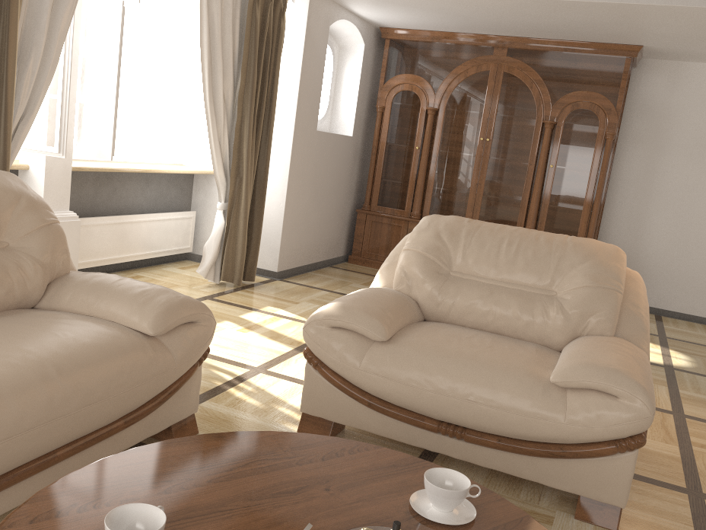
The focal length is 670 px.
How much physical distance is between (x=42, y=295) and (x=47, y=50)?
1.50 meters

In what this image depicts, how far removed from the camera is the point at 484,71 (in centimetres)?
616

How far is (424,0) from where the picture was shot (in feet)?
16.7

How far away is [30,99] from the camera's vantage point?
3.27 m

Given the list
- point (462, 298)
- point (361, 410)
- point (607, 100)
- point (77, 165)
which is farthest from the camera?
point (607, 100)

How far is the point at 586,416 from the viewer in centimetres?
226

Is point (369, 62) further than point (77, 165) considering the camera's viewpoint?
Yes

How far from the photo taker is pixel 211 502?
4.63 ft

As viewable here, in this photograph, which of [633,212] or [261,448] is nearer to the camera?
[261,448]

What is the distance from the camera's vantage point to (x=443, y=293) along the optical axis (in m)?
2.95

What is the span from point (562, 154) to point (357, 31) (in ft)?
7.09

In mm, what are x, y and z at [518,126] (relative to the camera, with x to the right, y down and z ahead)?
(1497, -1249, 6102)

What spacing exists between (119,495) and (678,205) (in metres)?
6.00

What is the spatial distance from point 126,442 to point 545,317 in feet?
5.53

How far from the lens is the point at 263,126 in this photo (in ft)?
16.9

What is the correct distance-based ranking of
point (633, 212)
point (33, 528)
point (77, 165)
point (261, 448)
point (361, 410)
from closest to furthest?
point (33, 528) → point (261, 448) → point (361, 410) → point (77, 165) → point (633, 212)

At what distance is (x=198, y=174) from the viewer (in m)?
5.75

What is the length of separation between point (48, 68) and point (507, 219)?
4.17 m

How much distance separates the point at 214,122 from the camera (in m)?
4.66

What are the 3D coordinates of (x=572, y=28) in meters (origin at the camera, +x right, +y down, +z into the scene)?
(1.74, -1.87, 5.34)

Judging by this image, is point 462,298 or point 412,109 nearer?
point 462,298

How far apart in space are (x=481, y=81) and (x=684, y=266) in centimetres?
253

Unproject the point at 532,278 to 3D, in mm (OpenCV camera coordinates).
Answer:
(771, 57, 2903)
